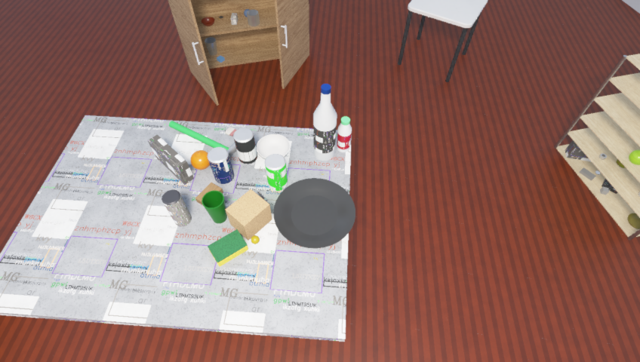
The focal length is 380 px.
Looking through the camera, the bottle at x=324, y=126 is about 1219 mm away.
The z-distance from the camera to the cup at x=214, y=201 is 1186 mm.
The depth at the point at x=531, y=246 is 2014 mm.
In this image, the depth of the can at x=176, y=207 is roughly 1111 mm.
Along the camera's viewing axis, the point at x=321, y=201 is 1252 mm out.
The nearer to the camera, of the point at x=320, y=228 and the point at x=544, y=358, is the point at x=320, y=228.
